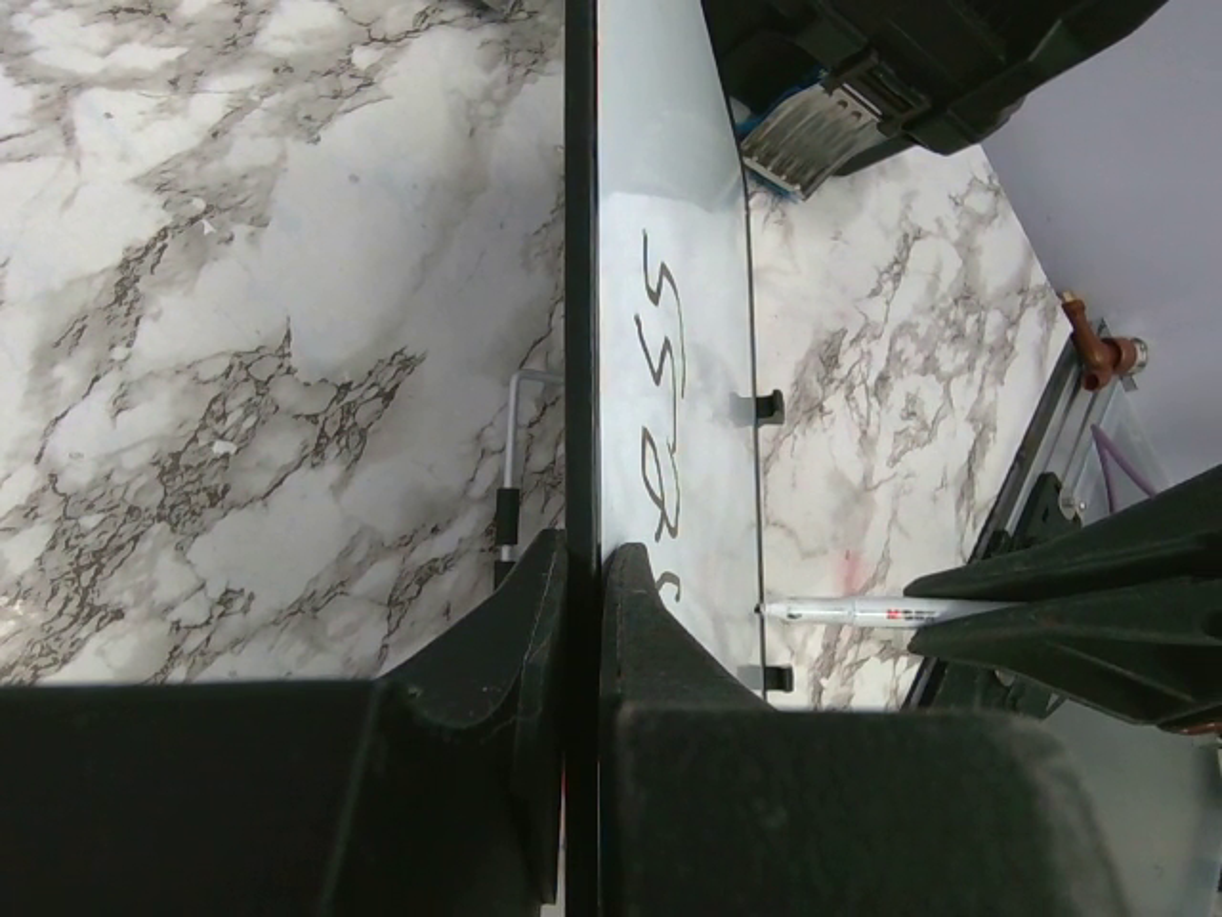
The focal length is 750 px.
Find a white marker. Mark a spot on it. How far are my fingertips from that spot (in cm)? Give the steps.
Where the fingertips would meet: pixel (584, 562), depth ≈ 14.9 cm
White marker: pixel (854, 610), depth ≈ 23.5 cm
Forward = object depth - fingertip depth = 23.5 - 14.9 = 8.6 cm
Right of the fingertips ≈ 8.2 cm
Down from the fingertips ≈ 2.6 cm
Total distance = √(forward² + right² + down²) = √(8.6² + 8.2² + 2.6²) = 12.2 cm
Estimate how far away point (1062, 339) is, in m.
0.708
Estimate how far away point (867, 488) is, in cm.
50.8
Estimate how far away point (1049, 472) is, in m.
0.648
